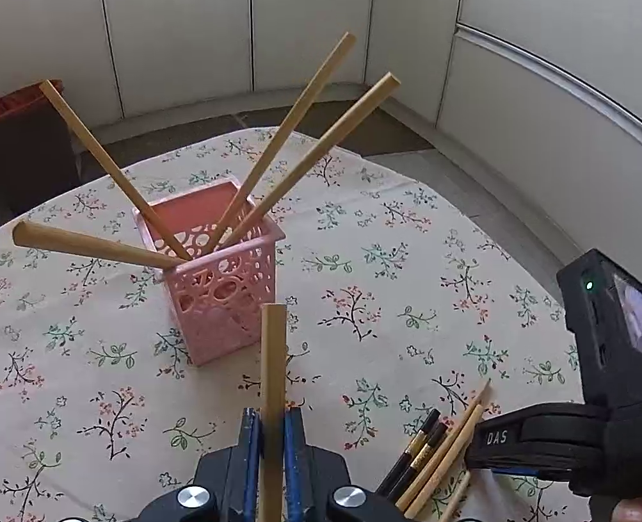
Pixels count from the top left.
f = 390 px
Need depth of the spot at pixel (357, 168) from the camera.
Approx. 48.3 cm
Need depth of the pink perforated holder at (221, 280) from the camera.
Approx. 22.9 cm
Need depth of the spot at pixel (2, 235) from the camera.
Approx. 35.7 cm
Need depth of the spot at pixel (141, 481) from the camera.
Approx. 20.4 cm
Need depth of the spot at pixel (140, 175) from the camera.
Approx. 43.3 cm
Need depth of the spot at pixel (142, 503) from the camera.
Approx. 19.2 cm
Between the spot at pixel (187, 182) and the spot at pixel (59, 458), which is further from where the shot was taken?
The spot at pixel (187, 182)
